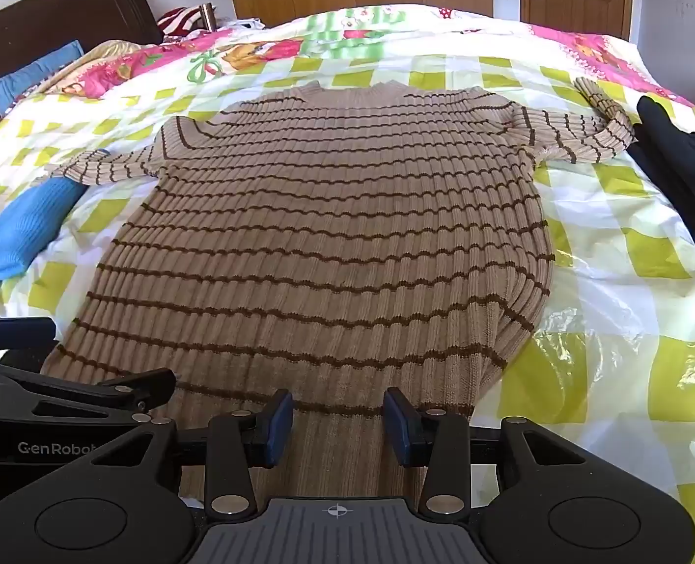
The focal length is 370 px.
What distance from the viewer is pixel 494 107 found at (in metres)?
0.38

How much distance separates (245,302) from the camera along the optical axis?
224 mm

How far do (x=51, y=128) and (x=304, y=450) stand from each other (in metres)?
0.97

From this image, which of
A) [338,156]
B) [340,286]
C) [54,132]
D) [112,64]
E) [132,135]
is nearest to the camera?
[340,286]

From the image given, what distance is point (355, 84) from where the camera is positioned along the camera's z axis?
19.46 inches

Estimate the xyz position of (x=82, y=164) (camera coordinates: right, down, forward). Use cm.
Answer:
(-36.8, -17.4, 39.5)

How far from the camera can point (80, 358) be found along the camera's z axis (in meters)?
0.21

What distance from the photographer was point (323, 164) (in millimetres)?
340

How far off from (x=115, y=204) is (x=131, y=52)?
112.0 cm

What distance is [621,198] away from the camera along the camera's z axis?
266 millimetres

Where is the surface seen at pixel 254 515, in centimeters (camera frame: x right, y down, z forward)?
(-1.6, 4.0, 5.2)

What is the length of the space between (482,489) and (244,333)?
154 millimetres

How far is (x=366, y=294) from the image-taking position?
0.725 feet

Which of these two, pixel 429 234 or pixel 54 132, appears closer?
pixel 429 234

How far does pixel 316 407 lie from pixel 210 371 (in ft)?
0.22

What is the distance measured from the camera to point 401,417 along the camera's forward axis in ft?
0.32

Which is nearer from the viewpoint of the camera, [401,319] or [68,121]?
[401,319]

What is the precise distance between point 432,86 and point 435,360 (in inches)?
17.64

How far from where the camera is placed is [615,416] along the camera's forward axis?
156 mm

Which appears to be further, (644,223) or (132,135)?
(132,135)

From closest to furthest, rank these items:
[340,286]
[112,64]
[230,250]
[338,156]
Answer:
[340,286], [230,250], [338,156], [112,64]

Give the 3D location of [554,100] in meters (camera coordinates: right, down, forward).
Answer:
(0.279, -0.251, 0.395)

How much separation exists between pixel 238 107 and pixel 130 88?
1.604 feet
